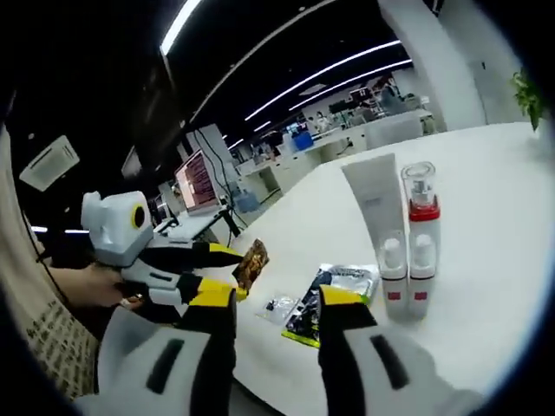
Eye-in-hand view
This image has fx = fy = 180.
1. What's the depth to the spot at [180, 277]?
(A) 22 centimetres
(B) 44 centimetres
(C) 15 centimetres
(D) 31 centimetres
(C)
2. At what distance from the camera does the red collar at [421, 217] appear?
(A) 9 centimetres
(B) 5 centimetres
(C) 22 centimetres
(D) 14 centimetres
(D)
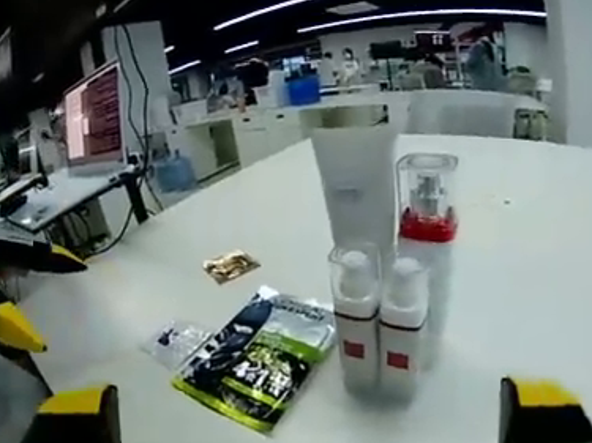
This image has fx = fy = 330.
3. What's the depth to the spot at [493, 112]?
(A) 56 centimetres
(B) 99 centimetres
(B)
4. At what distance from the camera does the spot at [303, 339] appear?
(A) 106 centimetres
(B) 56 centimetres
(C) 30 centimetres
(C)
